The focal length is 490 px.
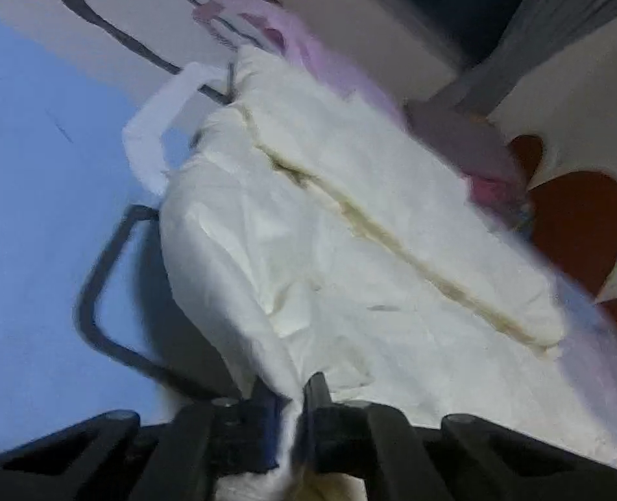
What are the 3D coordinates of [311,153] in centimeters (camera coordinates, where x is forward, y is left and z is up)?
(37.4, -0.2, 7.6)

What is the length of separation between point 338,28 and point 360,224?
1782mm

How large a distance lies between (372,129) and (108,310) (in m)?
0.362

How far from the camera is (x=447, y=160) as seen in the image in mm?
1668

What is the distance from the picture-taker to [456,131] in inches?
71.43

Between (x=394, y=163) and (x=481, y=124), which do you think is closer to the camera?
(x=394, y=163)

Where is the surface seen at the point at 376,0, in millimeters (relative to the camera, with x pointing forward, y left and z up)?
(1848, -295, 1072)

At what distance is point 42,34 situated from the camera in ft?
0.966

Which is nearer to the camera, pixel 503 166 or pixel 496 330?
pixel 496 330

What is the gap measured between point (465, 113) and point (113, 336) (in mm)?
2185

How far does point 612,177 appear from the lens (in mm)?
1595

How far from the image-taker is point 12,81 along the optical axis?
0.793ft

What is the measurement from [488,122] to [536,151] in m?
0.270

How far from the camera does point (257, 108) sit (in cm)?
37.1

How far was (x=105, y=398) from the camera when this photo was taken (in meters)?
0.170

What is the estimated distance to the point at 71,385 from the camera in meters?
0.163

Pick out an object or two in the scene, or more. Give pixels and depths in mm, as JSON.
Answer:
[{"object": "cream garment", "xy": [370, 281], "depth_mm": 313}]

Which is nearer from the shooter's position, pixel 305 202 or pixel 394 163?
pixel 305 202
